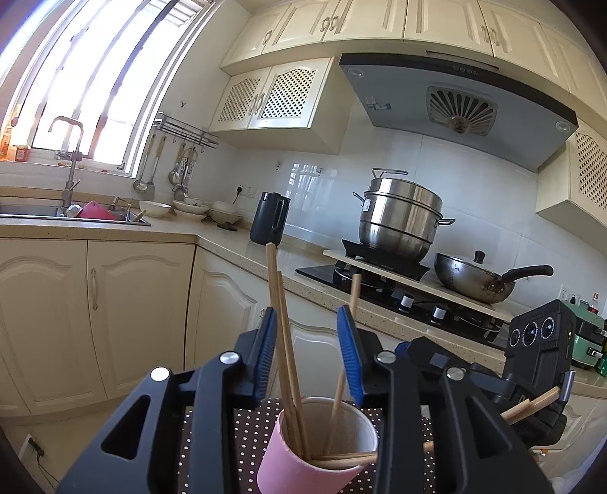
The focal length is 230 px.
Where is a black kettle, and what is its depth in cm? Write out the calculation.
Pixel: (272, 208)
Opposite edges: (255, 214), (285, 222)
Span in the image = sqrt((285 - 255)^2 + (222 - 214)^2) = 31 px
True span: about 14.0 cm
Distance from the camera = focal length * true span / span in the image = 230 * 14.0 / 31 = 103.9 cm
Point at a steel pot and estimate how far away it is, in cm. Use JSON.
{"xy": [401, 217], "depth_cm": 67.8}
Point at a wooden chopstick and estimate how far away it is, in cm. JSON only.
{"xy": [298, 402], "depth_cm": 15.1}
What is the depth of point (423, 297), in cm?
60.4
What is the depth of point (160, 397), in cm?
5.4
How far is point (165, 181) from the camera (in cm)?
114.0
